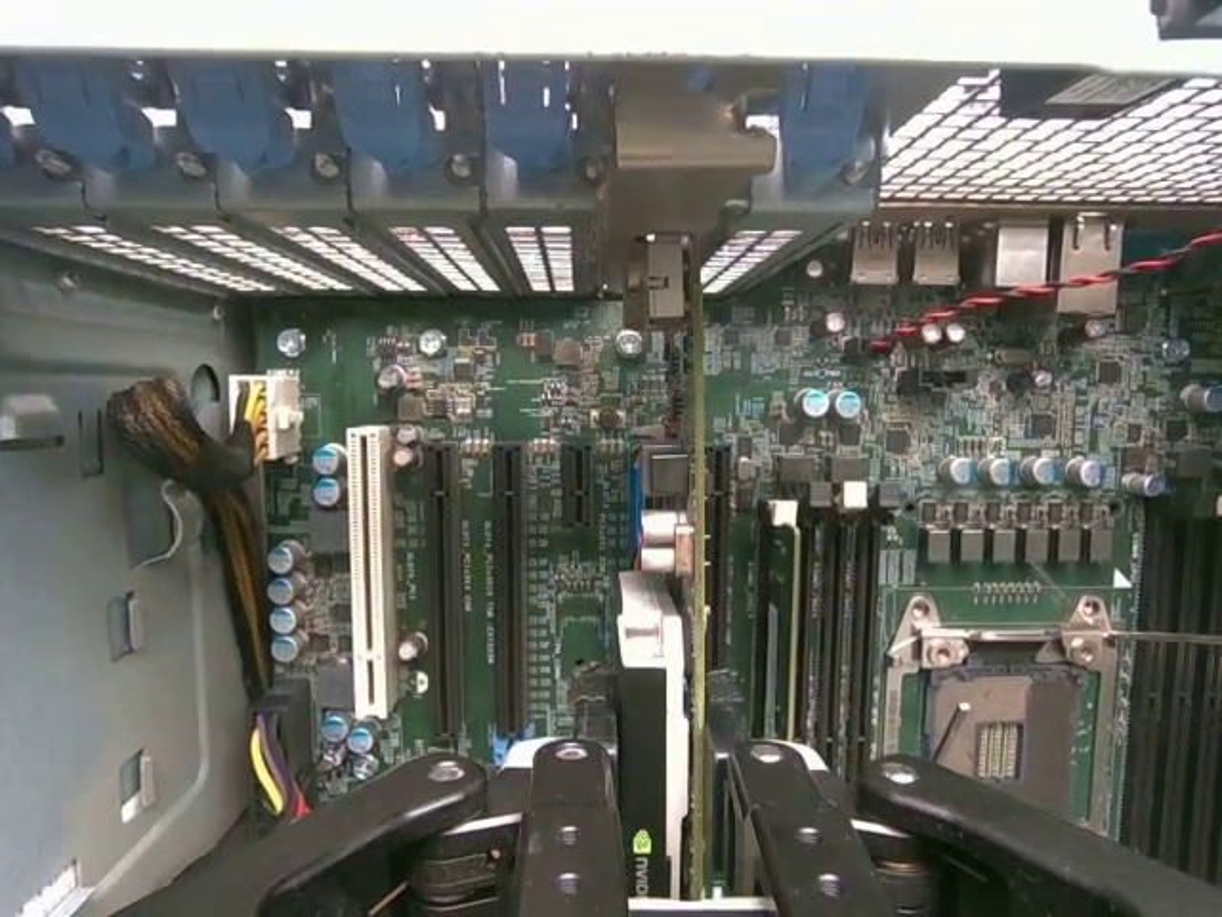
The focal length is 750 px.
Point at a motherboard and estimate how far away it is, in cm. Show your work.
Pixel: (927, 495)
Edges: (266, 504), (1142, 546)
Size in the image = sqrt((1142 - 266)^2 + (546 - 504)^2) = 877 px
Actual size ≈ 27.6 cm
Distance from the camera = focal length * actual size / size in the image = 750 * 27.6 / 877 = 23.6 cm
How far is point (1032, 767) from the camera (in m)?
0.244
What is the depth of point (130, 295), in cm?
17.3
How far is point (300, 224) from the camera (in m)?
0.127
